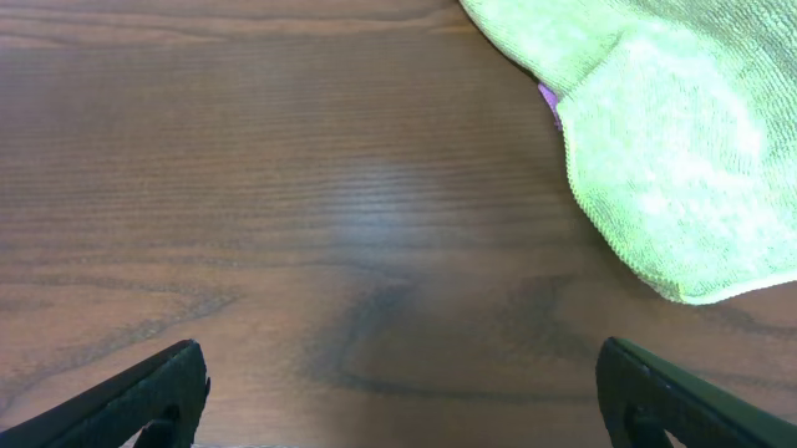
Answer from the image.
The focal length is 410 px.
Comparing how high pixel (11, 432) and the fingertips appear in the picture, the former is lower.
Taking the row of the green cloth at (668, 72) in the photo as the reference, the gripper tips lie below it.
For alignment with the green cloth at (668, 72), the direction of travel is right.
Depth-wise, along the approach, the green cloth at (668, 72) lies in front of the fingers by 6 in.
